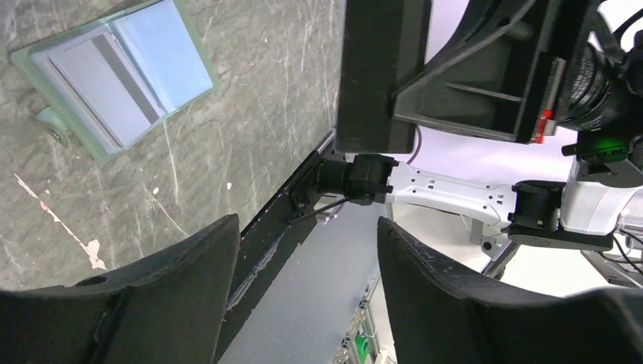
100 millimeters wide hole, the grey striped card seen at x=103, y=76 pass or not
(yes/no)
yes

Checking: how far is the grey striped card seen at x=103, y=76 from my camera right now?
28.2 centimeters

